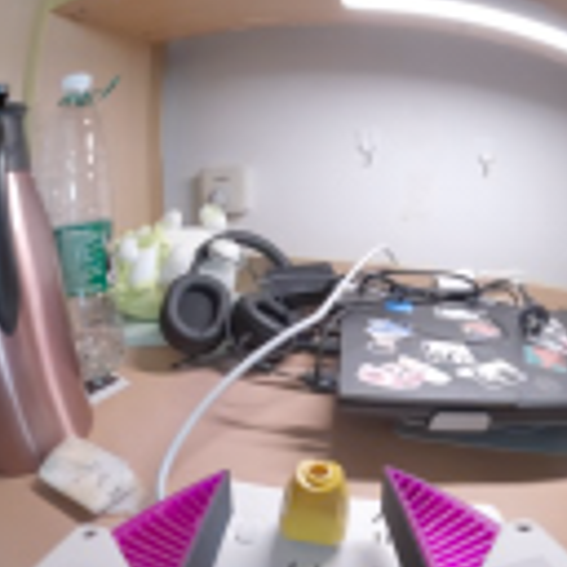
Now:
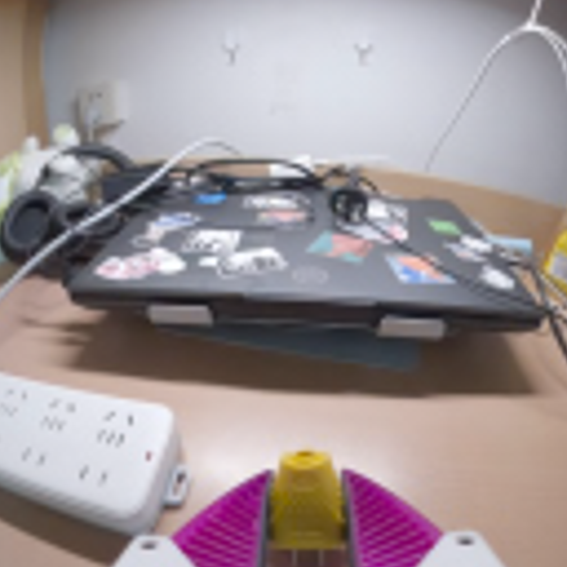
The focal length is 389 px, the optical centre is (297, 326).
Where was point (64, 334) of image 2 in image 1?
[292, 439]
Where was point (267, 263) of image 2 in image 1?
[511, 375]
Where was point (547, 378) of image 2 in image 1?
out of view
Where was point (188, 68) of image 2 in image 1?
[322, 165]
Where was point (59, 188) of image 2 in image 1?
[223, 274]
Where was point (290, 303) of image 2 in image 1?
[546, 408]
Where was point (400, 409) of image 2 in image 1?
out of view
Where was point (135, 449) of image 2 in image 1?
hidden
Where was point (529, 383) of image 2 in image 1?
out of view
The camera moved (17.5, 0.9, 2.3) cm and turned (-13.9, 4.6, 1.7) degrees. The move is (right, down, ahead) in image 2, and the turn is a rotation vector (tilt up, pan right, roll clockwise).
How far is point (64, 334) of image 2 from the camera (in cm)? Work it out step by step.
Same point in image 1: (292, 439)
Lens distortion: too large to triangulate
Depth by eye: about 29.5 cm
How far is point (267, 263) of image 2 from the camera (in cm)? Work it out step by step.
Same point in image 1: (511, 375)
Lens distortion: too large to triangulate
Depth by eye: about 27.8 cm
